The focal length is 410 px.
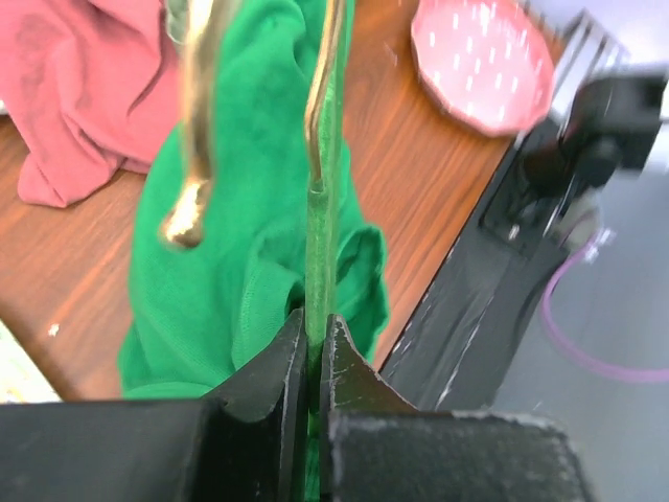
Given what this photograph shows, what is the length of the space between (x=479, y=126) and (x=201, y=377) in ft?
1.25

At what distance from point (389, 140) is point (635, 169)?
8.99 inches

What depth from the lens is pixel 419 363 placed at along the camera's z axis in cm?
37.5

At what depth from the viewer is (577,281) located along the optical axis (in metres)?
0.46

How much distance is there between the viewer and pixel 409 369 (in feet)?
1.22

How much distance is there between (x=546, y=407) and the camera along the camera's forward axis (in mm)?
402

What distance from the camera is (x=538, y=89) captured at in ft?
1.65

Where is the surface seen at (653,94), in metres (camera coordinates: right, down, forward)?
(0.260, -0.133, 0.335)

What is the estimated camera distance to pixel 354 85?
43.0 cm

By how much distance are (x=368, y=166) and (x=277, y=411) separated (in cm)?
36.6

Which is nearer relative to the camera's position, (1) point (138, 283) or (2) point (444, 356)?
(1) point (138, 283)

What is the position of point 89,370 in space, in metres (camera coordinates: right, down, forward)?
(-0.184, 0.085, 0.294)

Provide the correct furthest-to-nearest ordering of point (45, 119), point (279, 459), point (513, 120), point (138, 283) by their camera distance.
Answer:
1. point (513, 120)
2. point (45, 119)
3. point (138, 283)
4. point (279, 459)

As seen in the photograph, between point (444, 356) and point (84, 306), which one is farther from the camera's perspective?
point (444, 356)

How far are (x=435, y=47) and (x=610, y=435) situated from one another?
46.2cm

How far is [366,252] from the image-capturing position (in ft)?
1.17

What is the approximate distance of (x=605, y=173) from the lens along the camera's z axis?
0.36m
